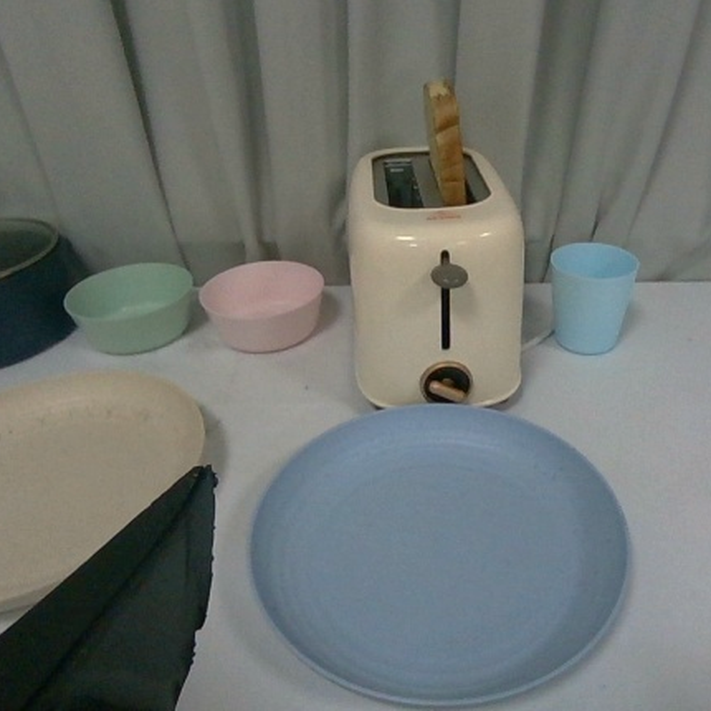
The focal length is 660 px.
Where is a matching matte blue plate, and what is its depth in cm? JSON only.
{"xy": [437, 549], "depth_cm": 40.8}
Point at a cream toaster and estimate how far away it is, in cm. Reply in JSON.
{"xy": [437, 290], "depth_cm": 46.5}
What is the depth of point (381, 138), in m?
0.626
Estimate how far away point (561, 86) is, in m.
0.602
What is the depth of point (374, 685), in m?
0.329
